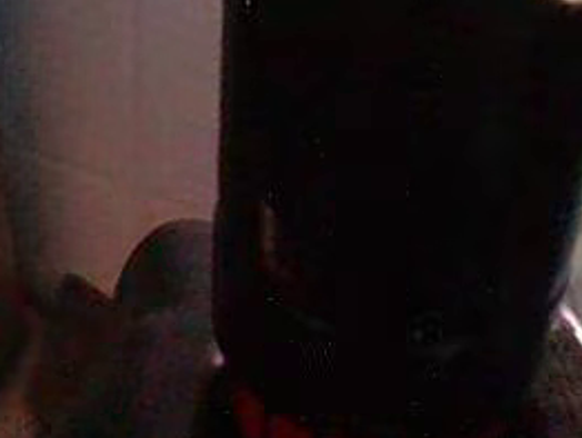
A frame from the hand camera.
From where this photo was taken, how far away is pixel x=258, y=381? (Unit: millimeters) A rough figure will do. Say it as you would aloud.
Sixty-six millimetres
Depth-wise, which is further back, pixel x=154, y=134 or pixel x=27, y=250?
Pixel x=27, y=250
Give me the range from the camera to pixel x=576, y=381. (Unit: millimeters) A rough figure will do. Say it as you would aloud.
Sixty-nine millimetres
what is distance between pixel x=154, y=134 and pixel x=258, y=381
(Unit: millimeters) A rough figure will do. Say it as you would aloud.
Seven hundred eight millimetres
